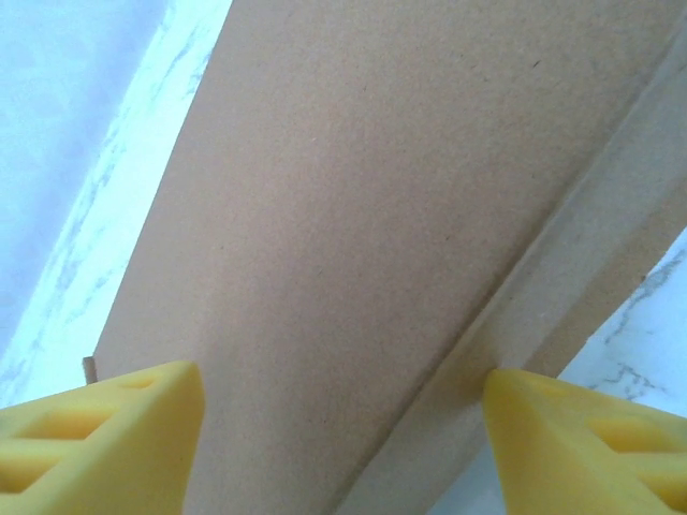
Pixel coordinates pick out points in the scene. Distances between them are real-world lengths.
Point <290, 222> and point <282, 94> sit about 40 mm from each other.
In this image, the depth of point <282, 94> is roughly 117 mm.
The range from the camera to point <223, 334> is 118 mm.
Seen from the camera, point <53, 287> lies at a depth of 423 mm.
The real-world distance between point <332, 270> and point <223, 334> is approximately 46 mm.
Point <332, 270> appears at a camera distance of 90 mm.
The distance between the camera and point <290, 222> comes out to 104 mm.
